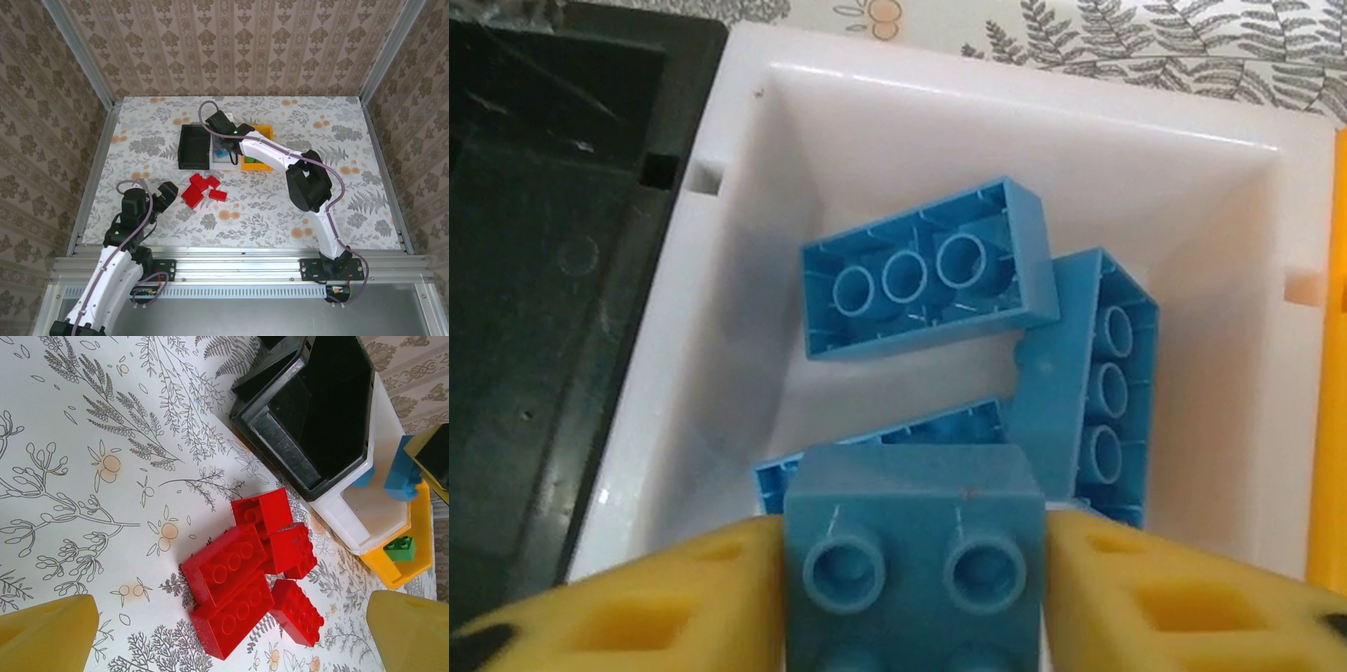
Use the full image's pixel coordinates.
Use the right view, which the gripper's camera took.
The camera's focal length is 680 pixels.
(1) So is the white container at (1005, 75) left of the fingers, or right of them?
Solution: right
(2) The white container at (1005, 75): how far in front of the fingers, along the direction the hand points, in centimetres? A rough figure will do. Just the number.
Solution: 7
